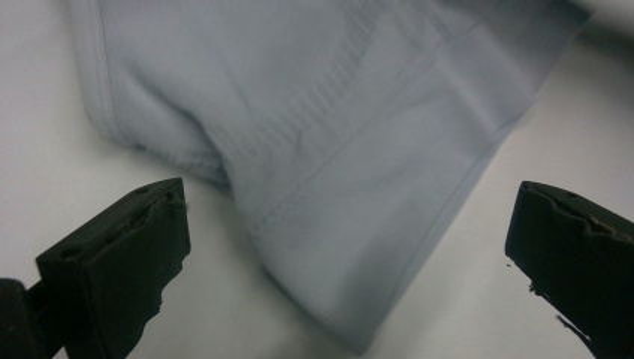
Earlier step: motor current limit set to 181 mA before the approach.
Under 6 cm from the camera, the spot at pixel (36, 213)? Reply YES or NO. NO
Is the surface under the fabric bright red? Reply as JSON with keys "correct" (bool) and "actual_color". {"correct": false, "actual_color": "white"}
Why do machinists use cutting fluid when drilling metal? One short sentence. It cools and lubricates the cut, so the tool lasts longer.
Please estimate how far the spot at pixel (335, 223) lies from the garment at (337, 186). Close to 1.6 cm.
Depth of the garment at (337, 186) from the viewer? The depth is 13.9 cm.
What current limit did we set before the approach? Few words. 181 mA
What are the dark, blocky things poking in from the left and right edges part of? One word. Gripper
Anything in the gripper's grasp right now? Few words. Nothing, jaws are open and empty
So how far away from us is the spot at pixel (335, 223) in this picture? The camera is 13.4 cm from the spot at pixel (335, 223).
